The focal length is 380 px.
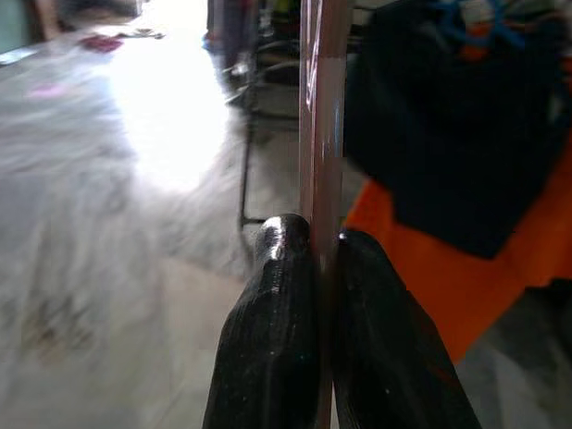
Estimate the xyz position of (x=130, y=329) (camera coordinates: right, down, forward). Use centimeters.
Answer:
(-35.3, 26.3, 85.4)

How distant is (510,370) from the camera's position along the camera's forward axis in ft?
3.043

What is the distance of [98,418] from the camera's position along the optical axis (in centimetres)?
74.9

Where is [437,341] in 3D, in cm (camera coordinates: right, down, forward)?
(2.6, 2.2, 6.3)

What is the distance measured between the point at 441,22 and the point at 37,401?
3.256ft

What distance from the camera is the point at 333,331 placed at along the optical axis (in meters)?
0.076

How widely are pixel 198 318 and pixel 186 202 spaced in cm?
42.5

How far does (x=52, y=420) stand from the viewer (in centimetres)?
74.5

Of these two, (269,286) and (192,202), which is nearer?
(269,286)

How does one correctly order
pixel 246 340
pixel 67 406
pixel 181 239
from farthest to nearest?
pixel 181 239
pixel 67 406
pixel 246 340

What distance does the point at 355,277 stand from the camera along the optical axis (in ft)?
0.234

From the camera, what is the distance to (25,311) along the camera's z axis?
85.3 centimetres

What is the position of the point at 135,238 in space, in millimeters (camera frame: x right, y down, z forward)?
(-420, 66, 1048)

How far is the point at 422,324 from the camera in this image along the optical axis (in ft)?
0.210

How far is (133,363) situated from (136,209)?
486mm

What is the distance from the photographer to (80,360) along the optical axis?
803 mm

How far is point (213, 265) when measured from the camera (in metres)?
1.015

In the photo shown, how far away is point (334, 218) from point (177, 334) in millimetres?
867

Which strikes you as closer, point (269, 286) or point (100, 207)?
point (269, 286)

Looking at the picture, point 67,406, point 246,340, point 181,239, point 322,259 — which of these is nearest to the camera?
point 246,340

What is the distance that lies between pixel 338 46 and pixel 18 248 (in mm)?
1138

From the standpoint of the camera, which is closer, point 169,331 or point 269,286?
point 269,286

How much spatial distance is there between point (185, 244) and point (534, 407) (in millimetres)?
959
